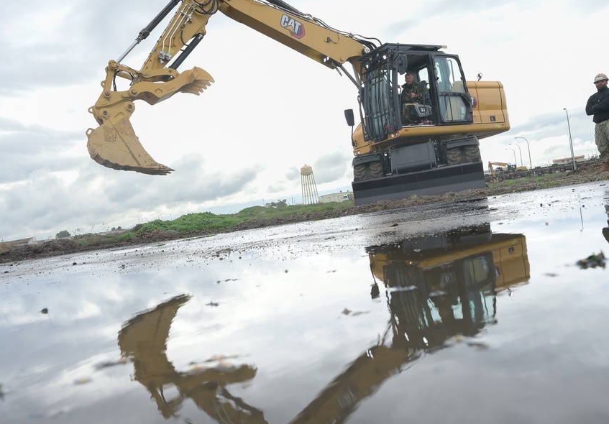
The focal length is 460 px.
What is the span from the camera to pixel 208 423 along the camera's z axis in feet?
4.01

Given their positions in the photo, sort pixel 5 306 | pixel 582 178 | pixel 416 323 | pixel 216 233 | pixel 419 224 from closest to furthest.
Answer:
pixel 416 323 → pixel 5 306 → pixel 419 224 → pixel 582 178 → pixel 216 233

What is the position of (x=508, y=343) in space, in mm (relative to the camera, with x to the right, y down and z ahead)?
(613, 395, 1349)

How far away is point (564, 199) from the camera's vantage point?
6.42 meters

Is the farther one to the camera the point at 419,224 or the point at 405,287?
the point at 419,224

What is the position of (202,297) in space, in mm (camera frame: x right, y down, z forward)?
(-667, 559, 3035)

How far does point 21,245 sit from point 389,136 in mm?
13807

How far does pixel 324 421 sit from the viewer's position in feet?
3.62

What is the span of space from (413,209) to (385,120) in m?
4.25

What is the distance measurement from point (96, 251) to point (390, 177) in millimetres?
8689

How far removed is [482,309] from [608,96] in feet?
38.7

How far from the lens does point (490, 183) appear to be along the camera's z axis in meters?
21.4

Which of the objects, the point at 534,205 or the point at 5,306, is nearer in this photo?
the point at 5,306

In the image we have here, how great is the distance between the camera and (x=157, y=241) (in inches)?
536

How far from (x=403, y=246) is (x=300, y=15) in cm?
1196

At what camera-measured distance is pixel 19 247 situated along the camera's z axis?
50.4ft

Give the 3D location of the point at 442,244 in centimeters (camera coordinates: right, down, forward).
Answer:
(112, 26, 367)

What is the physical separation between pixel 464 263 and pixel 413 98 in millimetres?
12158

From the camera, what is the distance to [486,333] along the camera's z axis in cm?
147

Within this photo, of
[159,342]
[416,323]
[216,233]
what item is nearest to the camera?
[416,323]

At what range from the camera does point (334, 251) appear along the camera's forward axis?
443 centimetres

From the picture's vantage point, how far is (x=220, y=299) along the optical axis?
9.41ft

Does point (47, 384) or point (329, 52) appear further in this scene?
point (329, 52)
